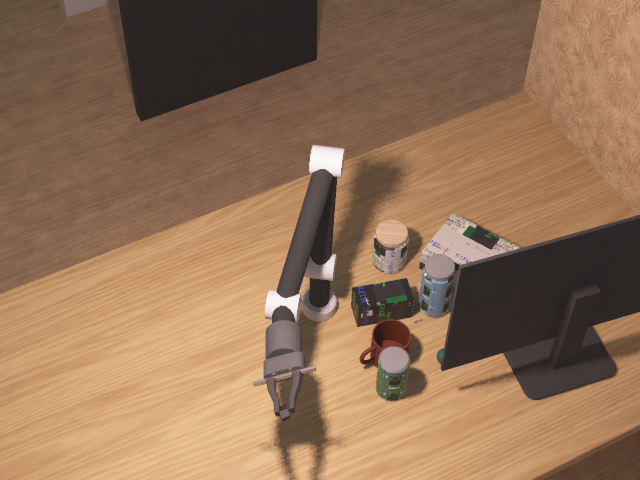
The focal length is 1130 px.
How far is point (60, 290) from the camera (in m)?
2.614
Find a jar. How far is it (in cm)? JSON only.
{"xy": [436, 285], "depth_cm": 248.1}
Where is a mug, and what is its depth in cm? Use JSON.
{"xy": [385, 338], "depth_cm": 253.1}
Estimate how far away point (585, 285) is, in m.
2.297
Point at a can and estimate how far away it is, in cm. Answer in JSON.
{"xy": [392, 373], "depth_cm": 235.3}
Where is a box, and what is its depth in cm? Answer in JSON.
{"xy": [382, 302], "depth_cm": 251.7}
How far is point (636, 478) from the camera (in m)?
3.077
